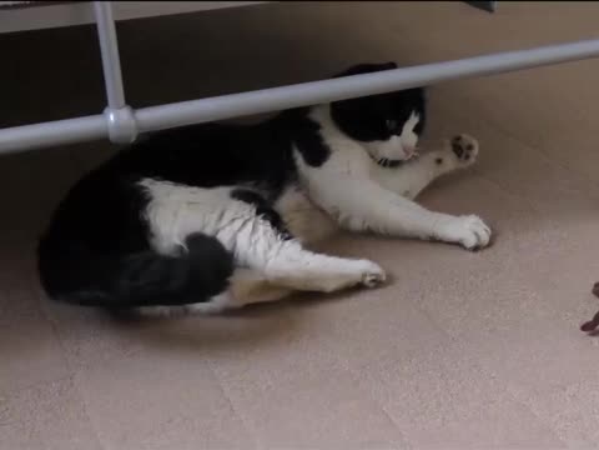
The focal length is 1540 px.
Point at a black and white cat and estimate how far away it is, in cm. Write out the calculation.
Pixel: (251, 209)
Opposite edges: (41, 258), (476, 153)
Size in the image = √((476 − 41)² + (258 − 153)²) = 447 px
True size ≈ 44.8 cm
Distance from the camera = focal length × true size / size in the image = 1540 × 44.8 / 447 = 154.3 cm
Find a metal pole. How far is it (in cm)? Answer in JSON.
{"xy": [365, 85], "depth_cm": 150.5}
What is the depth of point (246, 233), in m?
1.504
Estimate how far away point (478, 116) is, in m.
1.993
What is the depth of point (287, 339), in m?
1.473
